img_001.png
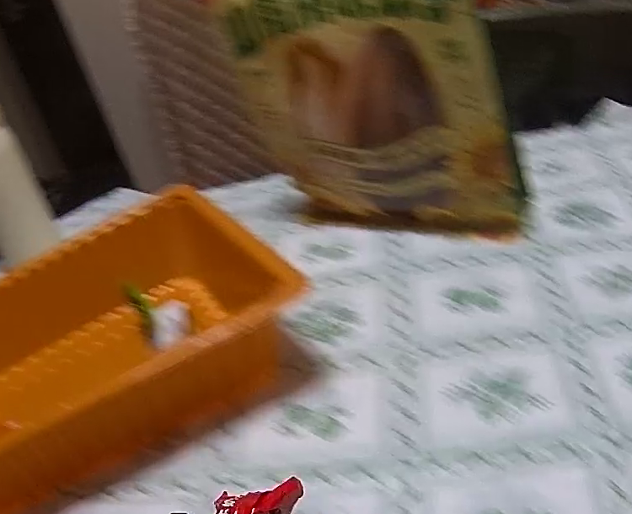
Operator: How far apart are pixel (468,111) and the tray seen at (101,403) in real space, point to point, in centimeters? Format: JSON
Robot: {"estimate_cm": 29.1}
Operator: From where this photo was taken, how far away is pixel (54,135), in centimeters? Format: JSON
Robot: {"estimate_cm": 319.3}
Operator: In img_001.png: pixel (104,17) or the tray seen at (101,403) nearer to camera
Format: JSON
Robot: {"estimate": "tray seen at (101,403)"}
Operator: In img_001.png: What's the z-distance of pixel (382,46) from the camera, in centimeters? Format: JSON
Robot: {"estimate_cm": 40.1}
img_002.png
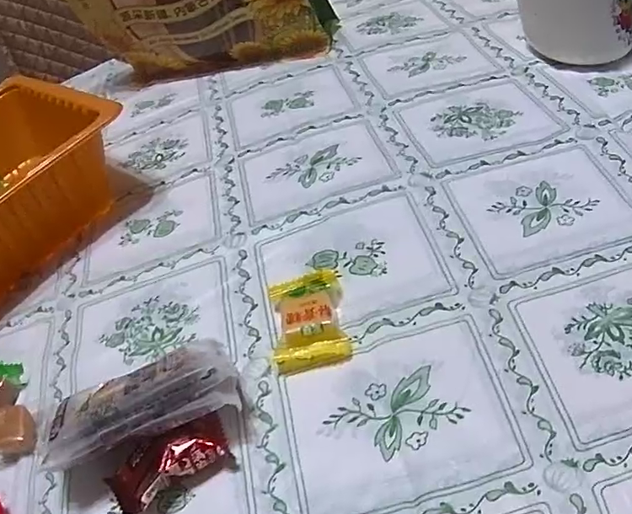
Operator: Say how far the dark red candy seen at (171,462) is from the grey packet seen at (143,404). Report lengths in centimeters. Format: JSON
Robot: {"estimate_cm": 2.4}
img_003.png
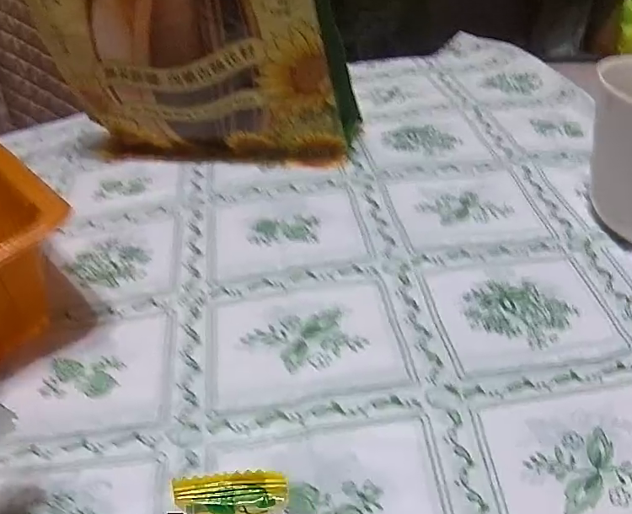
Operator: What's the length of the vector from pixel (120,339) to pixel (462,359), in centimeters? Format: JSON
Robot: {"estimate_cm": 15.7}
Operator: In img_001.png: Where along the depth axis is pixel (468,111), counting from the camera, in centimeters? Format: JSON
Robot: {"estimate_cm": 40.6}
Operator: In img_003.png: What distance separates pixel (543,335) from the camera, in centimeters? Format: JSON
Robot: {"estimate_cm": 26.5}
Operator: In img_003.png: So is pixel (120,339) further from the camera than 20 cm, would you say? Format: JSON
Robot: {"estimate": true}
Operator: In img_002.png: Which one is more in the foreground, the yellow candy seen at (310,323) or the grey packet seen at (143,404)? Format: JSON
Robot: {"estimate": "grey packet"}
